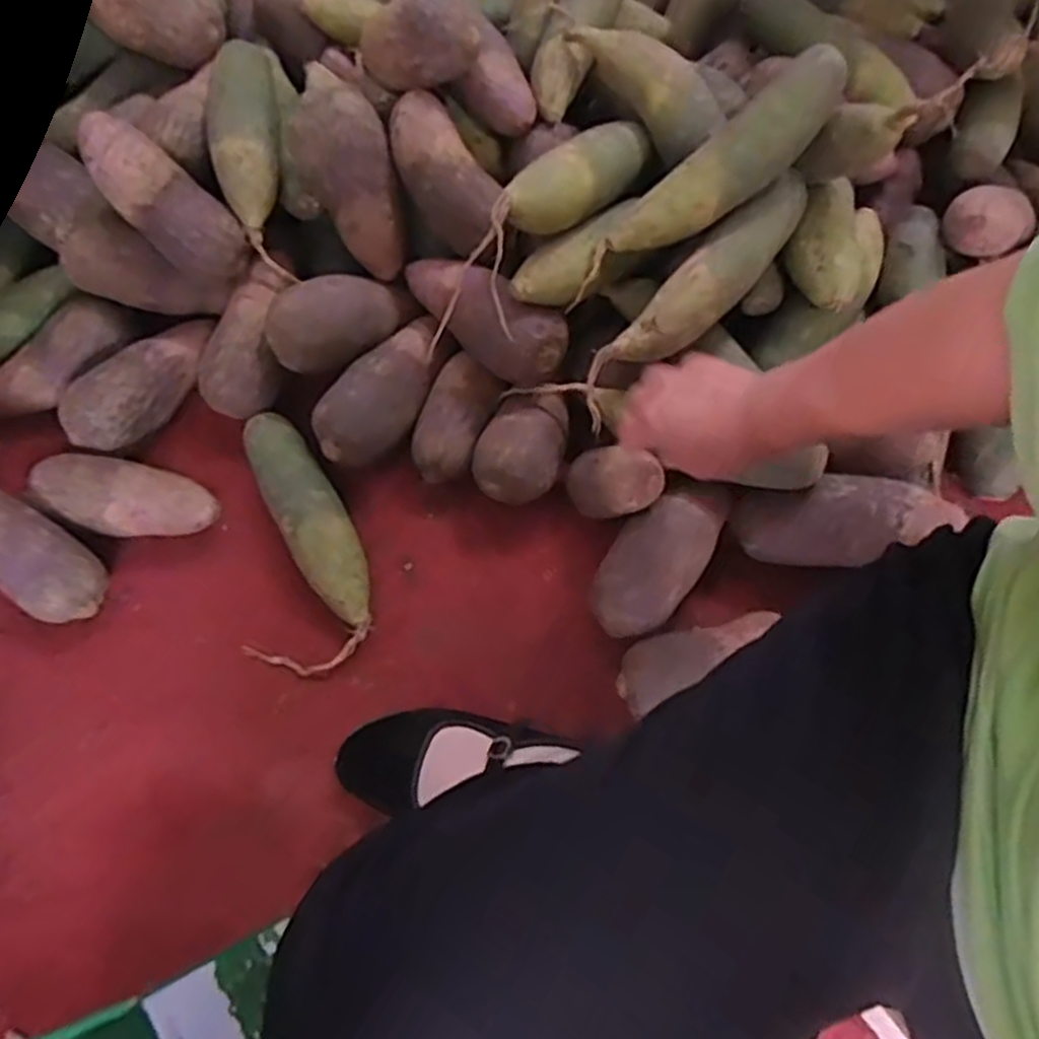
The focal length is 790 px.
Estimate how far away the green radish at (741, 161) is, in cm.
61.2
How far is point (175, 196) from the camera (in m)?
0.65
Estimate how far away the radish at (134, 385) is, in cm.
70.7
